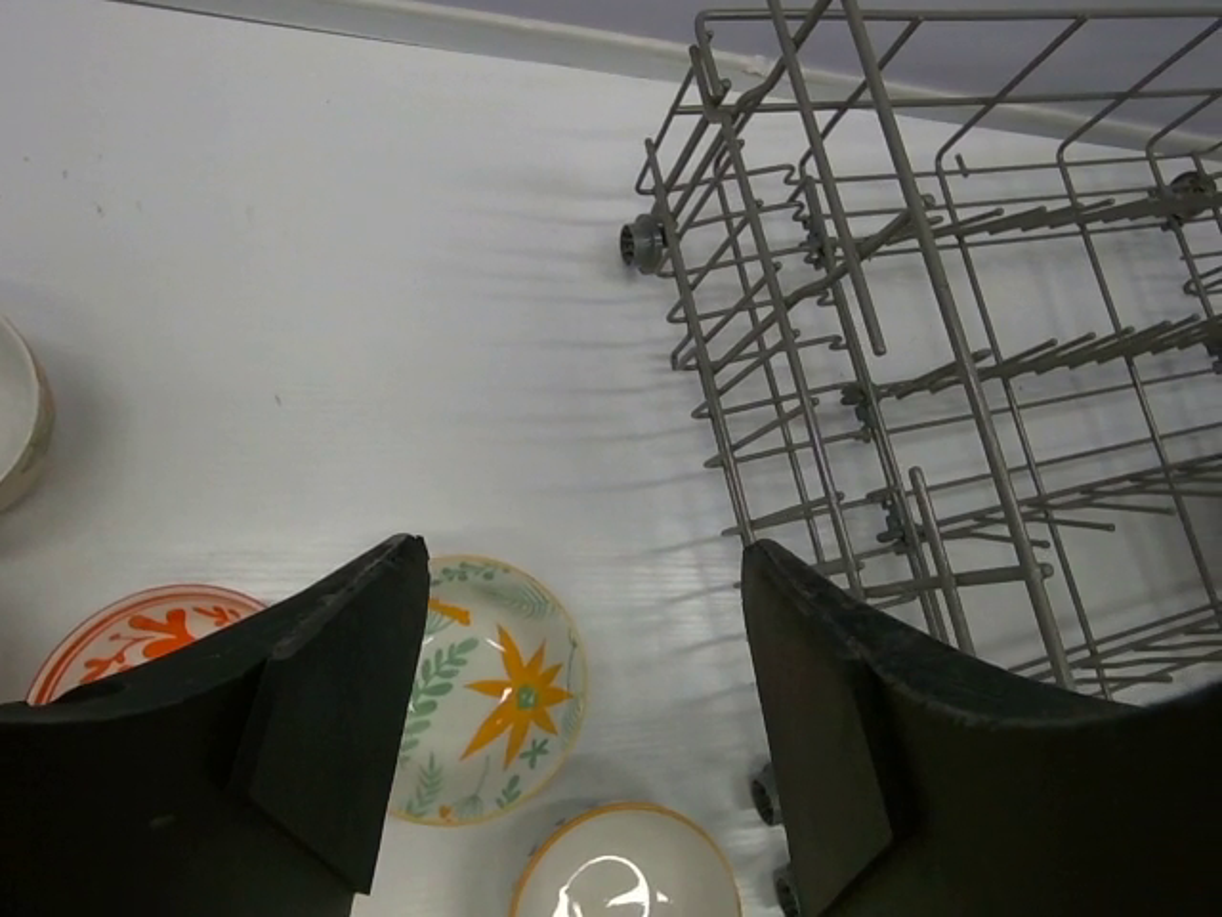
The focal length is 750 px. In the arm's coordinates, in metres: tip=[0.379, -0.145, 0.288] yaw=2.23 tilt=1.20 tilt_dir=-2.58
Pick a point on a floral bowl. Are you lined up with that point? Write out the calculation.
Floral bowl: pixel (499, 692)
Spot straight below the gripper: (486, 643)
Offset right in the image ≈ 0.008 m
Offset up in the image ≈ -0.025 m
Image right, in the arm's axes = (cos(yaw), sin(yaw)) = (cos(2.23), sin(2.23)) = (-0.612, 0.790)
Image up, in the arm's axes = (-sin(yaw), cos(yaw)) = (-0.790, -0.612)
Move = offset right · image right + offset up · image up = 0.008 · (-0.612, 0.790) + (-0.025) · (-0.790, -0.612) = (0.015, 0.022) m
New position = tip + move = (0.379, -0.145) + (0.015, 0.022) = (0.394, -0.123) m
Distance to move = √(0.015² + 0.022²) = 0.027 m
Lined up (within 0.02 m)? 0.027 ≥ 0.02, so no
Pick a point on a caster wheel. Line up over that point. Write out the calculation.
Caster wheel: pixel (642, 237)
Spot straight below the gripper: (486, 643)
Offset right in the image ≈ 0.080 m
Offset up in the image ≈ 0.232 m
Image right, in the arm's axes = (cos(yaw), sin(yaw)) = (cos(2.23), sin(2.23)) = (-0.612, 0.790)
Image up, in the arm's axes = (-sin(yaw), cos(yaw)) = (-0.790, -0.612)
Move = offset right · image right + offset up · image up = 0.080 · (-0.612, 0.790) + 0.232 · (-0.790, -0.612) = (-0.232, -0.079) m
New position = tip + move = (0.379, -0.145) + (-0.232, -0.079) = (0.147, -0.224) m
Distance to move = √((-0.232)² + (-0.079)²) = 0.245 m
Lined up before the move (within 0.02 m)? 0.245 ≥ 0.02, so no
